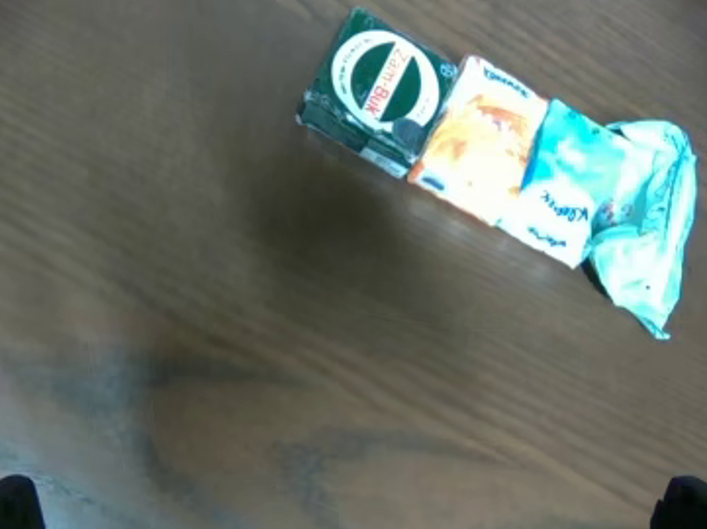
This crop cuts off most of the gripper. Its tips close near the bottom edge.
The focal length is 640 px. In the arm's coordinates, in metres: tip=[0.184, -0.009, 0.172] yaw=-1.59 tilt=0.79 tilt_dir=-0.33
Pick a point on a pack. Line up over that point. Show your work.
Pack: at (498, 159)
Going straight down, the gripper lands at: (209, 490)
Offset right in the image ~ 0.124 m
Offset up in the image ~ 0.154 m
Image right, in the arm's axes = (cos(yaw), sin(yaw)) = (cos(-1.59), sin(-1.59)) = (-0.019, -1.000)
Image up, in the arm's axes = (-sin(yaw), cos(yaw)) = (1.000, -0.019)
Move = offset right * image right + offset up * image up = 0.124 * (-0.019, -1.000) + 0.154 * (1.000, -0.019) = (0.152, -0.127) m
New position = tip + move = (0.184, -0.009) + (0.152, -0.127) = (0.336, -0.136) m
Distance to move = sqrt(0.152**2 + (-0.127)**2) = 0.198 m
Lined up before the move (within 0.02 m)? 0.198 >= 0.02, so no
